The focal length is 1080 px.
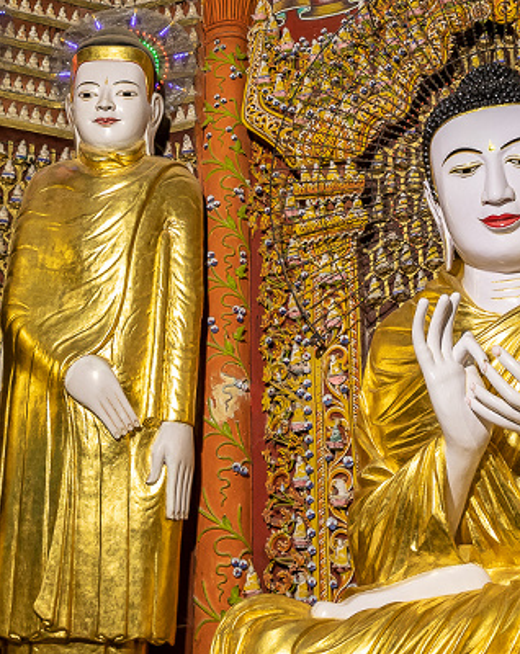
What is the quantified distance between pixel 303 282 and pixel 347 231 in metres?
0.28

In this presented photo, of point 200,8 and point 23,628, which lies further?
point 200,8

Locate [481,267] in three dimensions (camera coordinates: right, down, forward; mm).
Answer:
(845, -229, 4124)

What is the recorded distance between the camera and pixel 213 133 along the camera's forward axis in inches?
202

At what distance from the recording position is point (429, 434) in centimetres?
394

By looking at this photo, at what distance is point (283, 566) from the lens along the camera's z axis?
454 cm

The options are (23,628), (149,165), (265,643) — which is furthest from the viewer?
(149,165)

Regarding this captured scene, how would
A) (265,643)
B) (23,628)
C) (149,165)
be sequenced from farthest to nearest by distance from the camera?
(149,165) → (23,628) → (265,643)

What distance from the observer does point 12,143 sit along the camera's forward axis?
17.7 feet

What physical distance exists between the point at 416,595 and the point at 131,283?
6.04 feet

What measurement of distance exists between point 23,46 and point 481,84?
2.52 m

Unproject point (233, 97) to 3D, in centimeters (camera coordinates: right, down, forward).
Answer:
(-13, -111, 517)

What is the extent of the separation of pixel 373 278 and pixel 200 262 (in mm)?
753

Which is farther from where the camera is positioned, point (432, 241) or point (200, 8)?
point (200, 8)

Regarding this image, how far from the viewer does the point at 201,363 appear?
4.88 m

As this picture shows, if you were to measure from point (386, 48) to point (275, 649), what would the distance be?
8.14 feet

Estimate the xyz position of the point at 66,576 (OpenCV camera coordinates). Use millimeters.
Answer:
(-733, 940, 4120)

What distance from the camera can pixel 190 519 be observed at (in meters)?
4.71

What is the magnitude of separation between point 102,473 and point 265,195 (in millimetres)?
1610

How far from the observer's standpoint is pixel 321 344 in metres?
4.71

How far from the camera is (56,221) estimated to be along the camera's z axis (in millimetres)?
4731

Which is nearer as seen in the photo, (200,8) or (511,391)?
(511,391)

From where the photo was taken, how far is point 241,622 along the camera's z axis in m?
3.41
